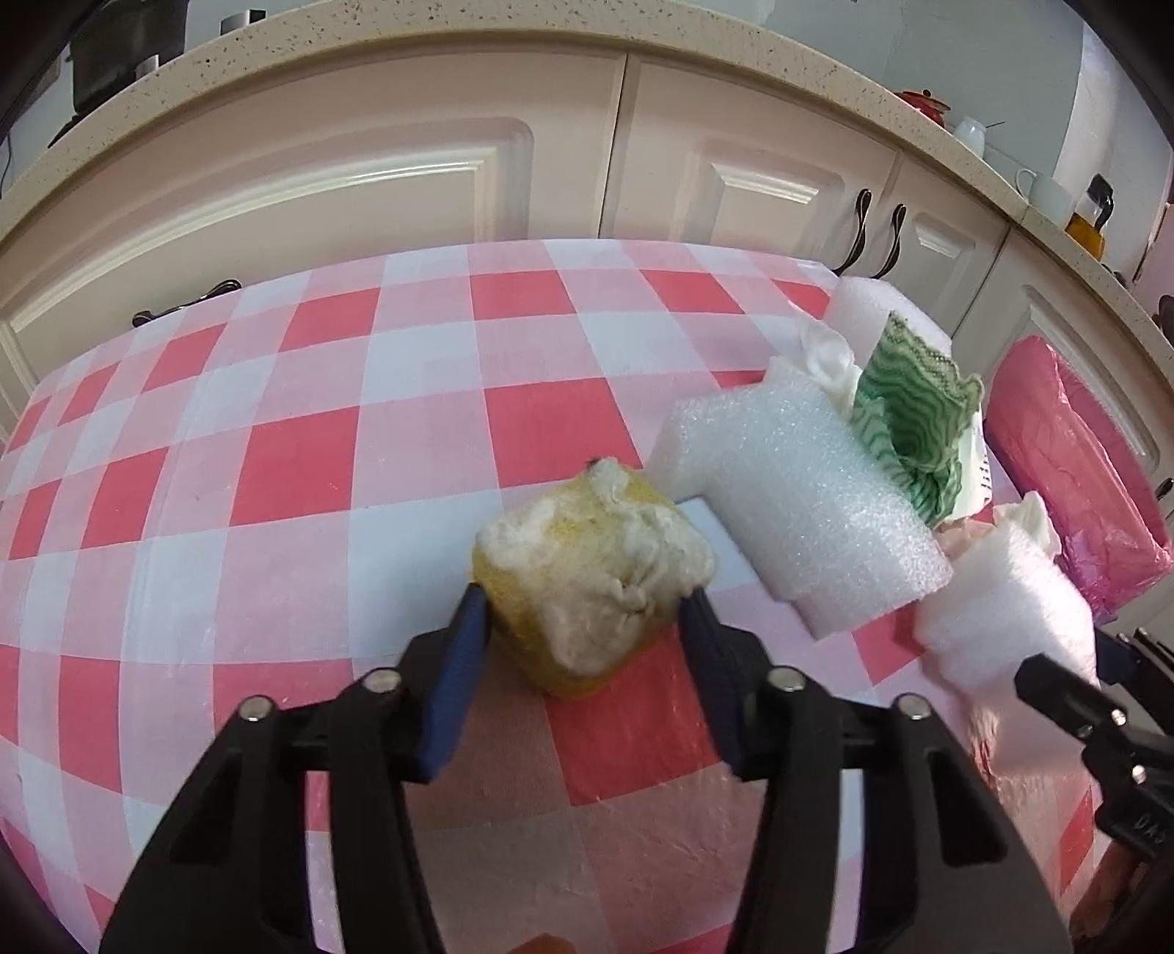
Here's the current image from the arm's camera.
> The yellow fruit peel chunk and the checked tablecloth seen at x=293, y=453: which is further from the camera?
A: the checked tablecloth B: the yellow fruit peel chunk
A: the checked tablecloth
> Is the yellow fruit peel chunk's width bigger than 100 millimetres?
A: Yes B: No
B: No
